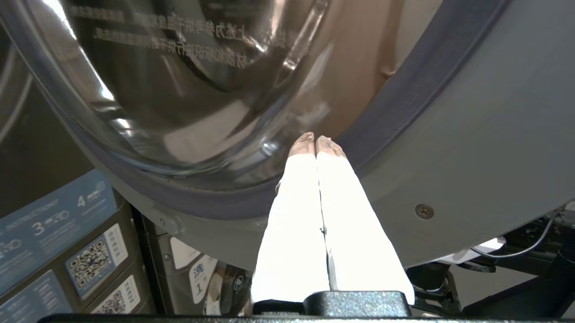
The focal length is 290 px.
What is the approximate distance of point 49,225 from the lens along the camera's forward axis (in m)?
0.422

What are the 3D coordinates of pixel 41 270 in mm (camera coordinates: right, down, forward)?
(-357, 154, 426)

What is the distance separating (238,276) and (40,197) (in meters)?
0.799

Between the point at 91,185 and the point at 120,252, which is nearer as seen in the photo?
the point at 91,185

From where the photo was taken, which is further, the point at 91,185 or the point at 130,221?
the point at 130,221

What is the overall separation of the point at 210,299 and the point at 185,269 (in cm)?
20.7

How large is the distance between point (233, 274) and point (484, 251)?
2.646 ft

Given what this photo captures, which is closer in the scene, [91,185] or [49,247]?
[49,247]

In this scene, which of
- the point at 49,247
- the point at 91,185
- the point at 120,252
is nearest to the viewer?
the point at 49,247

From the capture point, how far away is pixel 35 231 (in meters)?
0.405

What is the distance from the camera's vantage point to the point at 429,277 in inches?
21.06

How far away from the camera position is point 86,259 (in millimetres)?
501

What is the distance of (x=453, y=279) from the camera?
20.57 inches

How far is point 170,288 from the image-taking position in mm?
769

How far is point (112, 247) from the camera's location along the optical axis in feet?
1.806

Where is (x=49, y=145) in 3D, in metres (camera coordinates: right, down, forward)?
(-0.328, -0.027, 0.403)

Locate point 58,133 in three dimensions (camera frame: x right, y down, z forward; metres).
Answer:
(-0.322, -0.045, 0.412)

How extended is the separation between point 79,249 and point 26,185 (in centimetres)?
14.7

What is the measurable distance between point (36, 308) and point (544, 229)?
0.742 m

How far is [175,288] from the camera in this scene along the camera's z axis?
0.777 m

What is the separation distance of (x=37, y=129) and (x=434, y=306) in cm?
70.7

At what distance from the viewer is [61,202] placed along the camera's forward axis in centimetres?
43.4

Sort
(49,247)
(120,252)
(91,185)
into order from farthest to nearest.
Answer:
(120,252), (91,185), (49,247)
